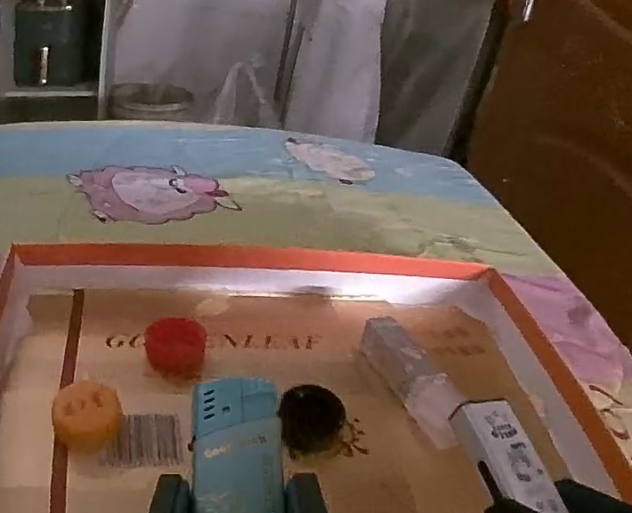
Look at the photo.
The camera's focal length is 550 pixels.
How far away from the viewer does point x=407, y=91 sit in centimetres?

159.1

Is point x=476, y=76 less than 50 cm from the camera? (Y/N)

N

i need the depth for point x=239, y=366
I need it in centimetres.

26.2

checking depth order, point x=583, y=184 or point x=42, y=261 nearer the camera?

point x=42, y=261

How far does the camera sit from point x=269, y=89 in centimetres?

198.3

